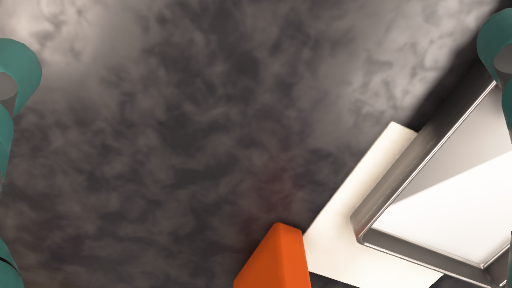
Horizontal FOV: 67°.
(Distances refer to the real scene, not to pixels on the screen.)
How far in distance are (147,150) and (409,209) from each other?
1.292ft

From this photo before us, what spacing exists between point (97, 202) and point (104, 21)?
272mm

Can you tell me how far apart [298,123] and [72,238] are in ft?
1.315

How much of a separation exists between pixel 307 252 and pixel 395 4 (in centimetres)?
39.7

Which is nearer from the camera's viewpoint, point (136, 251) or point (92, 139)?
point (92, 139)

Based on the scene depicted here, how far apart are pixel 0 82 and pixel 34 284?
710 mm

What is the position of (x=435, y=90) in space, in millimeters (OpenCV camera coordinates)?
(226, -67, 492)

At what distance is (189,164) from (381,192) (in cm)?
27.1

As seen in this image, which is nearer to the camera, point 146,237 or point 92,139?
point 92,139

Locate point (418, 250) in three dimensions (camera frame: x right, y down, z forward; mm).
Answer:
(257, 168, 617)

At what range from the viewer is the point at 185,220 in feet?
1.973

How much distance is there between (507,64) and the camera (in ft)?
0.300

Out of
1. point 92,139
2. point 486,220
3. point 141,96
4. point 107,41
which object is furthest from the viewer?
point 486,220

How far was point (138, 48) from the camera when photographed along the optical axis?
453mm

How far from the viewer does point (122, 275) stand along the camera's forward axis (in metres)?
0.666

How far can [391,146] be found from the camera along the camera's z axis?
530 millimetres

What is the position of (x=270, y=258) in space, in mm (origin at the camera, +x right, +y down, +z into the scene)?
(21, 165, 564)

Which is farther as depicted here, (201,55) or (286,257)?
(286,257)

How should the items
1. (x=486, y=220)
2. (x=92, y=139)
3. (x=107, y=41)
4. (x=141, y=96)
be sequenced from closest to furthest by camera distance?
(x=107, y=41) → (x=141, y=96) → (x=92, y=139) → (x=486, y=220)

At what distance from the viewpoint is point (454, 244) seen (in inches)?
24.94

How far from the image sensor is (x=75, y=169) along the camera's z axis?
0.544m

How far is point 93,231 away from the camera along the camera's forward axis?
0.609m

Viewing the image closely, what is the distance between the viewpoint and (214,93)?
487 mm
